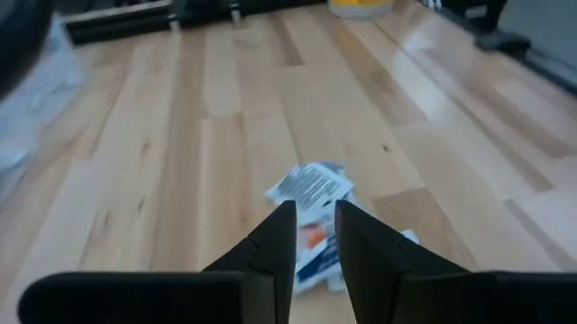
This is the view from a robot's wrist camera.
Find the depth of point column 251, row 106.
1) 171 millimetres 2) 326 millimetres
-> 2)
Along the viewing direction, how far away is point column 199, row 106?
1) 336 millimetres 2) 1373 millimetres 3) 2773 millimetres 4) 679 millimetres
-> 1)
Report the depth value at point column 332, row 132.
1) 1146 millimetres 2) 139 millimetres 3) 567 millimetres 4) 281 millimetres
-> 4)
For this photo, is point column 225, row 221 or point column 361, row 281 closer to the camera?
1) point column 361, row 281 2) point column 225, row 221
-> 1)
